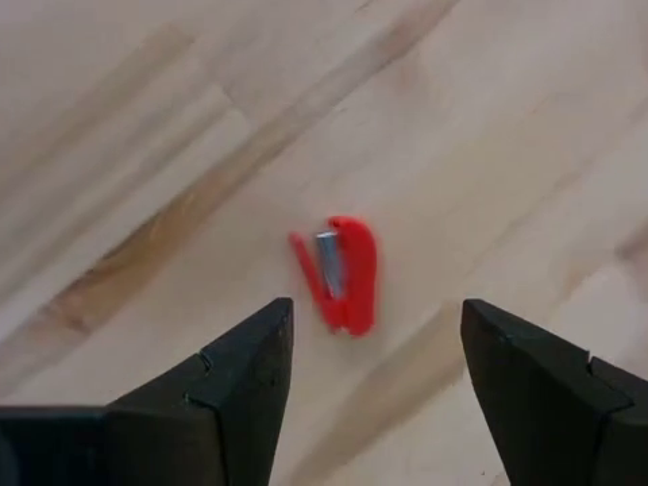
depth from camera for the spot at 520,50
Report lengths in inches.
Maybe 6.4 inches.
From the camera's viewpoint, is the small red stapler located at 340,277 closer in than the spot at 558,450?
No
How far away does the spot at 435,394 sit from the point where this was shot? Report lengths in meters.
Roughly 0.175 meters.
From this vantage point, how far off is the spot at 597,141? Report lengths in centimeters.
It's 17.7 centimeters away.
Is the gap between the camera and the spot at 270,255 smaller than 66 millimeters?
No
